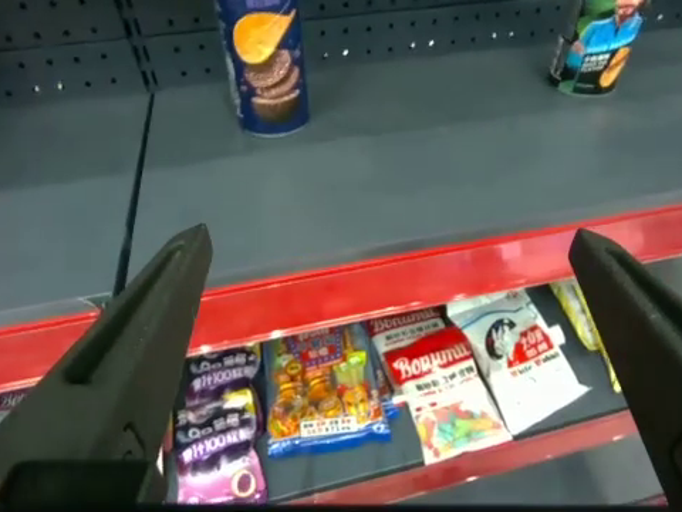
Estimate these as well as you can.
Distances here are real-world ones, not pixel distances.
1. How far does the spot at pixel (256,462) sit from the spot at pixel (469,76)? Round it.
I'd say 53 cm.
2. Is the spot at pixel (469,76) more remote from the camera than the spot at pixel (536,359)?
nope
3. Depth to the spot at pixel (135,357), please. Round it.
Around 9 cm.
4. how far is the spot at pixel (274,178) from the spot at pixel (135,357) in real life
Round it.
Looks like 29 cm.
5. How far from the camera would you say the spot at pixel (274,178) is? Round it.
Close to 37 cm.
6. Work out how far the spot at pixel (256,462) is from the camera's viewpoint. Round it.
The depth is 59 cm.
7. Out of the spot at pixel (665,242) and the spot at pixel (208,427), which is closer in?
The spot at pixel (665,242) is closer to the camera.
